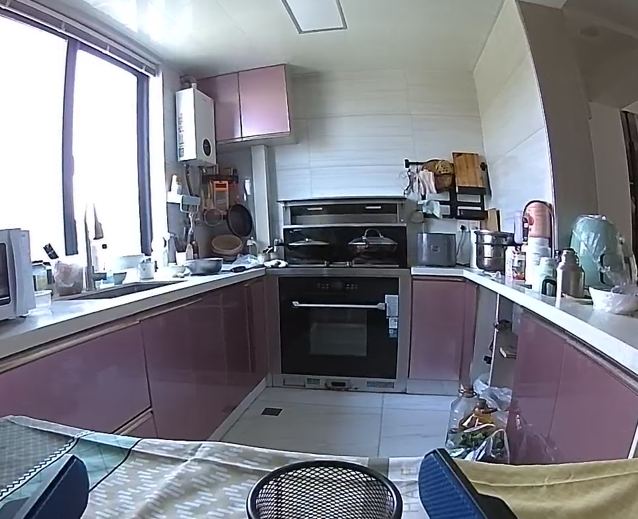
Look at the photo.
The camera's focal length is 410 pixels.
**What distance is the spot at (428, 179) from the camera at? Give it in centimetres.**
282.6 cm

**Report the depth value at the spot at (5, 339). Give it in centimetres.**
66.4 cm

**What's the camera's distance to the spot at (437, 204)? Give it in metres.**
2.820 m

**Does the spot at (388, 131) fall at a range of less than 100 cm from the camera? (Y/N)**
N

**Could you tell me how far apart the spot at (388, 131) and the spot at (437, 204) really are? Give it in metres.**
0.645 m

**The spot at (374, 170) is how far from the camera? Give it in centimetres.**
295.6 cm

